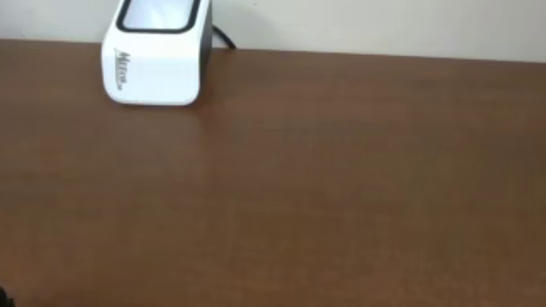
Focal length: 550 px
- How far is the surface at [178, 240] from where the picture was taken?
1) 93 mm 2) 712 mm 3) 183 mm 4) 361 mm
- 4
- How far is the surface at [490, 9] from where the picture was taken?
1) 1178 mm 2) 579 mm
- 2
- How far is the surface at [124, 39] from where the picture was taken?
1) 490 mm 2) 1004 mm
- 1
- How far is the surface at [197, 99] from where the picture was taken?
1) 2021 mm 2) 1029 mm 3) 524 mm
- 3
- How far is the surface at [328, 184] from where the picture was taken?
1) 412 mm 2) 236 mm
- 1
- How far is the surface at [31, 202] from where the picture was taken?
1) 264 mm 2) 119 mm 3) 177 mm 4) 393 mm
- 4
